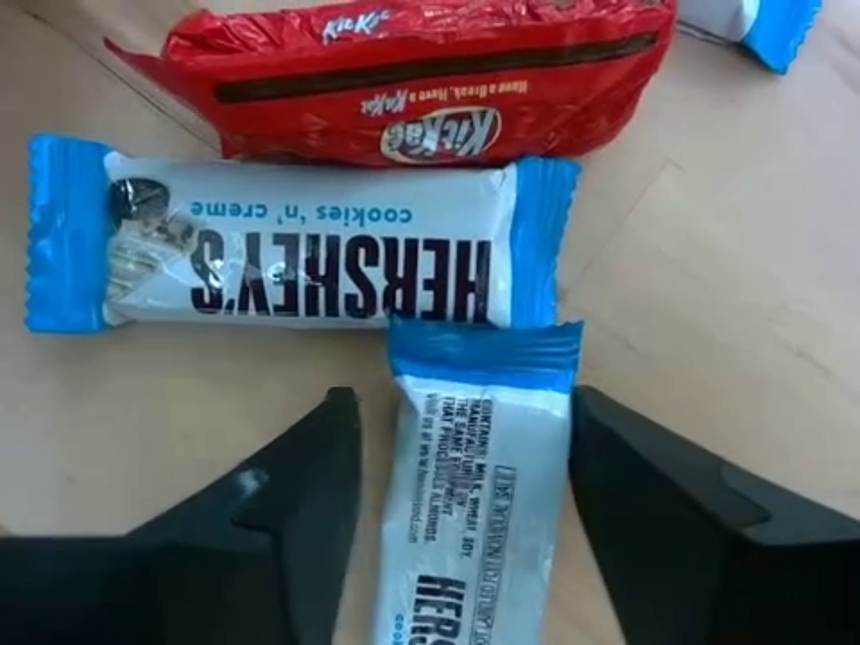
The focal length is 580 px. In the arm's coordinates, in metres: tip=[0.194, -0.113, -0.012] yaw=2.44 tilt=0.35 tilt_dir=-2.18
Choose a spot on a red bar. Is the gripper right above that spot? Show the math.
Red bar: pixel (409, 81)
Where the gripper would land: (478, 416)
Error right in the image ≈ -0.012 m
Error up in the image ≈ 0.051 m
Image right, in the arm's axes = (cos(yaw), sin(yaw)) = (cos(2.44), sin(2.44)) = (-0.764, 0.645)
Image up, in the arm's axes = (-sin(yaw), cos(yaw)) = (-0.645, -0.764)
Move = error right × image right + error up × image up = -0.012 × (-0.764, 0.645) + 0.051 × (-0.645, -0.764) = (-0.024, -0.047) m
Goal = tip + move = (0.194, -0.113) + (-0.024, -0.047) = (0.170, -0.160) m
Length of the move = √((-0.024)² + (-0.047)²) = 0.053 m
Lined up (within 0.02 m)? 0.053 ≥ 0.02, so no
